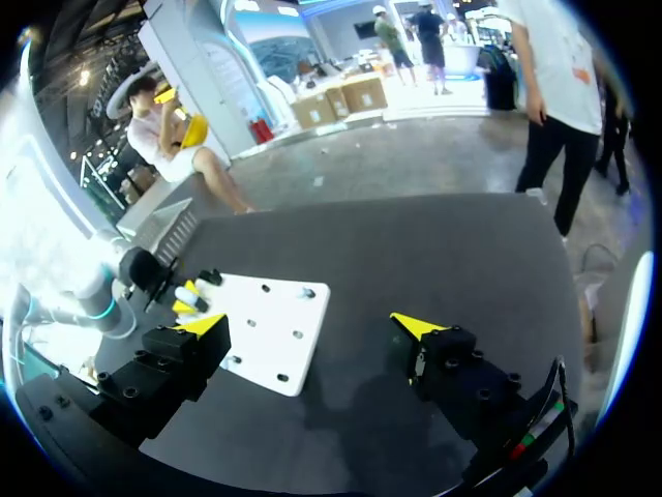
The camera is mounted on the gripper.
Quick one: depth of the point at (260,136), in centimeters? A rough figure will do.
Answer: 319cm.
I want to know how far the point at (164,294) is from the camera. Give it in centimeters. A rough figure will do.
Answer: 35cm.
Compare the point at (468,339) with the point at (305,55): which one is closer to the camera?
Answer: The point at (468,339).
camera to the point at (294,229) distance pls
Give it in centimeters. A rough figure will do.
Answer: 42cm.
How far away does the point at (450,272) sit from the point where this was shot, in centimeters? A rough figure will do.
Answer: 24cm.
